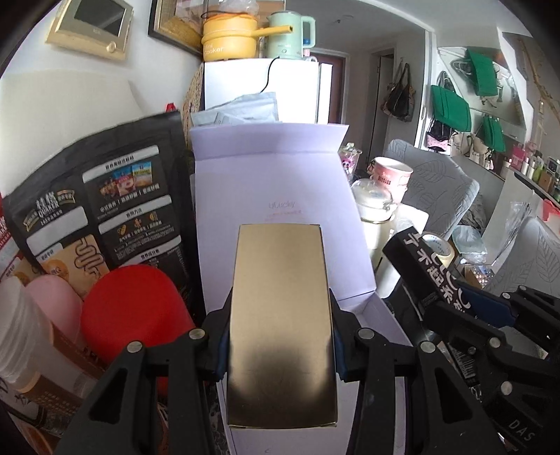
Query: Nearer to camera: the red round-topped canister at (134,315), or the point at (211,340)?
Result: It's the point at (211,340).
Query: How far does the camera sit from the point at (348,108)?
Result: It's roughly 290.1 cm from the lens.
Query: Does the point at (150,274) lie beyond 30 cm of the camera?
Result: No.
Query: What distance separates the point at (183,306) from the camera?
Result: Its depth is about 16.5 cm.
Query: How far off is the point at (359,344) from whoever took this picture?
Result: That's 7.2 cm.
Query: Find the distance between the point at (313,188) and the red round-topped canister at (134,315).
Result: Somewhere around 26.1 cm.
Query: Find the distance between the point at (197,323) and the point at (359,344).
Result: It's about 26.5 cm.
